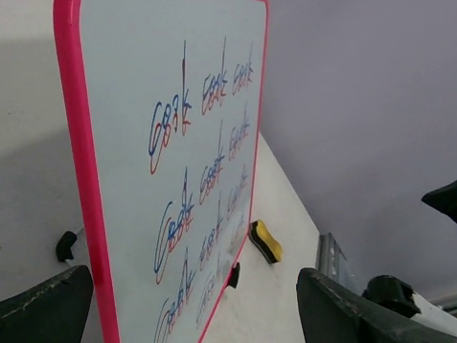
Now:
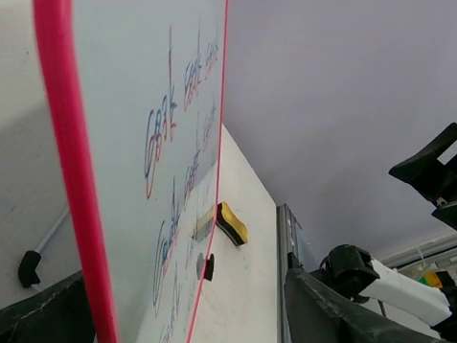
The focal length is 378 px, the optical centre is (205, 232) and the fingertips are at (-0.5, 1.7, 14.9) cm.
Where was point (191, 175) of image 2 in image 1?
[210, 175]
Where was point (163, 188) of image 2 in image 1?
[171, 171]
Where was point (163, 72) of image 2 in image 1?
[174, 74]
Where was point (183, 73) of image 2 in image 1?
[201, 82]
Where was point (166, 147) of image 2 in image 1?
[176, 137]
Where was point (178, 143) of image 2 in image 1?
[193, 139]
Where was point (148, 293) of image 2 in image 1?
[147, 257]
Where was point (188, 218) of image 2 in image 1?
[205, 213]
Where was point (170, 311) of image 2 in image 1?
[177, 290]
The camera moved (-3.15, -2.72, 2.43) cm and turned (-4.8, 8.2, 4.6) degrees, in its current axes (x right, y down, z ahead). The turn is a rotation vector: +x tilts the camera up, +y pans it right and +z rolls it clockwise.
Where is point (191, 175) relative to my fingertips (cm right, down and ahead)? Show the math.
In image 1: (210, 175)
Lens distortion: small
Without the rotation = (210, 175) rotated by (4.8, -8.2, -4.6) degrees = (149, 143)
Disparity in x = 149 - 191 = -42 px
Pixels from centre = 149 - 205 = -56 px
Depth = (focal length × move right - pixels from centre × move ahead) / disparity = (378 × (-3.15) - (-56) × 2.43) / (-42) = (-1190.7 - (-136.08)) / (-42) = -1054.62 / (-42) = 25.1 cm
Right of the camera = (x - centre x) × depth / focal length = (191 - 205) × 25.1 / 378 = -0.9 cm
Down from the camera = (y - centre y) × depth / focal length = (175 - 232) × 25.1 / 378 = -3.8 cm
Offset = (right, down, depth) - fingertips = (-0.9, -3.8, 25.1) - (-0.5, 1.7, 14.9) = (-0.4, -5.5, 10.2) cm
Between the fingers? no
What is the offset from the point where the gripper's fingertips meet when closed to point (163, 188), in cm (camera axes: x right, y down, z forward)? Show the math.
In image 1: (171, 171)
Lens distortion: small
Without the rotation = (171, 171) rotated by (4.8, -8.2, -4.6) degrees = (108, 141)
Disparity in x = 108 - 163 = -55 px
Pixels from centre = 108 - 205 = -97 px
Depth = (focal length × move right - pixels from centre × move ahead) / disparity = (378 × (-3.15) - (-97) × 2.43) / (-55) = (-1190.7 - (-235.71)) / (-55) = -954.99 / (-55) = 17.4 cm
Right of the camera = (x - centre x) × depth / focal length = (163 - 205) × 17.4 / 378 = -1.9 cm
Down from the camera = (y - centre y) × depth / focal length = (188 - 232) × 17.4 / 378 = -2.0 cm
Offset = (right, down, depth) - fingertips = (-1.9, -2.0, 17.4) - (-0.5, 1.7, 14.9) = (-1.4, -3.7, 2.5) cm
Between the fingers? no
